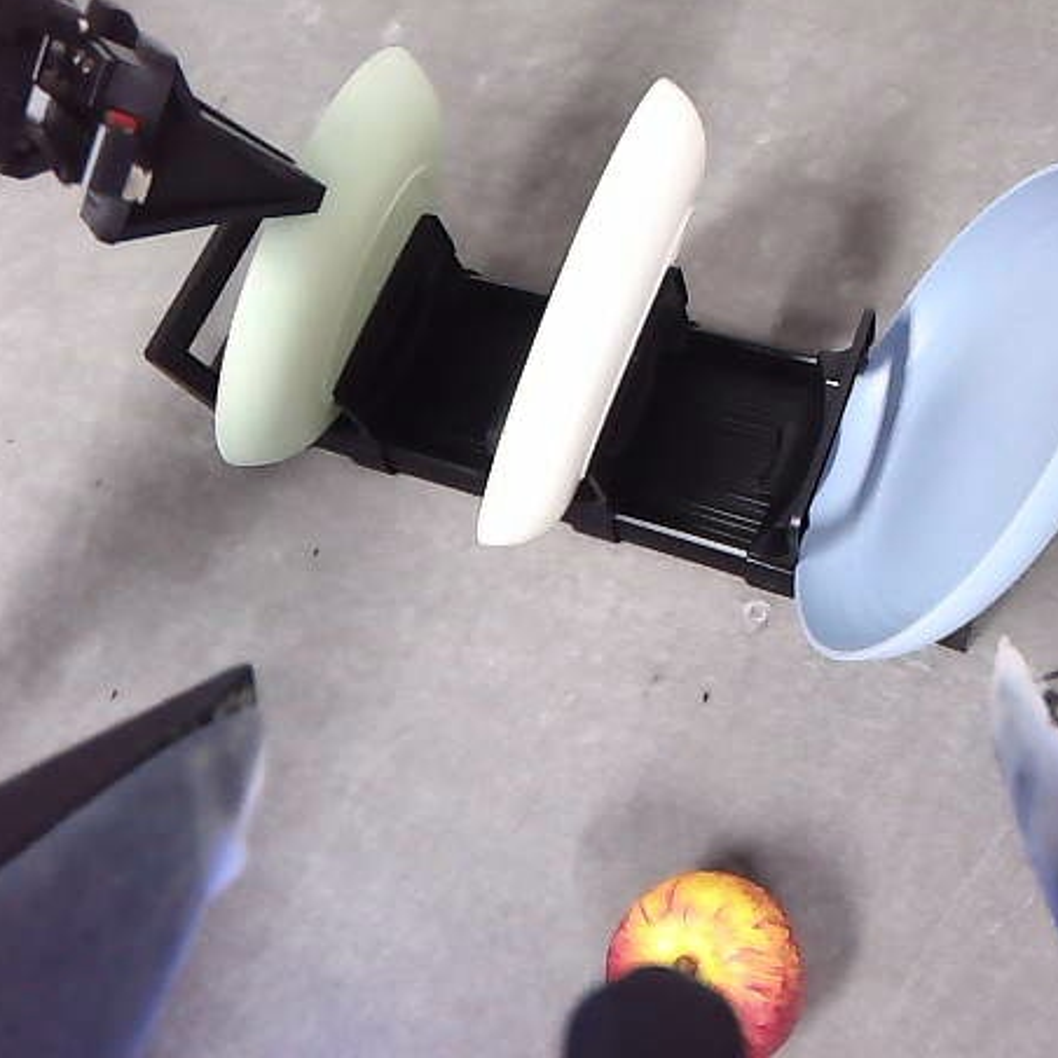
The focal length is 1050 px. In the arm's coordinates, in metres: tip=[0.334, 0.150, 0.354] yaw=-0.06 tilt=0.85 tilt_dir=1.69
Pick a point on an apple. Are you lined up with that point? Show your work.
Apple: at (703, 944)
Where the gripper would land if lowered straight down: (785, 917)
Error right in the picture ≈ 0.010 m (measured parallel to the ground, though from here the point appears left of the landing spot)
Error up in the picture ≈ -0.029 m
Picture right, in the arm's axes = (cos(yaw), sin(yaw)) = (cos(-0.06), sin(-0.06)) = (0.998, -0.060)
Picture up, in the arm's axes = (-sin(yaw), cos(yaw)) = (0.060, 0.998)
Move = error right × picture right + error up × picture up = 0.010 × (0.998, -0.060) + (-0.029) × (0.060, 0.998) = (0.008, -0.030) m
Target = tip + move = (0.334, 0.150) + (0.008, -0.030) = (0.342, 0.120) m
Distance to move = √(0.008² + (-0.030)²) = 0.031 m
Lined up (within 0.02 m)? 0.031 ≥ 0.02, so no
